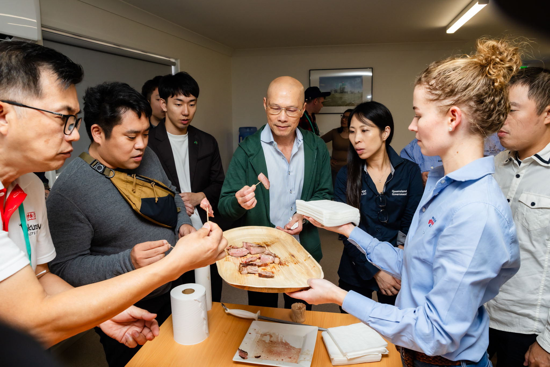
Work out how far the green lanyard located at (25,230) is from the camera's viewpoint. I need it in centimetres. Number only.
94.2
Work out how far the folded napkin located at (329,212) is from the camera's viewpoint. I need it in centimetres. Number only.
134.0
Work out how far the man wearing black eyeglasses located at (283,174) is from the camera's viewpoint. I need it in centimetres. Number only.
174.3
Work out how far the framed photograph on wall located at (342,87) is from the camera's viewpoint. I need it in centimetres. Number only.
497.0
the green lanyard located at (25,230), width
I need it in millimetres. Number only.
12
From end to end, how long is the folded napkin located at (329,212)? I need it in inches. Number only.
9.2
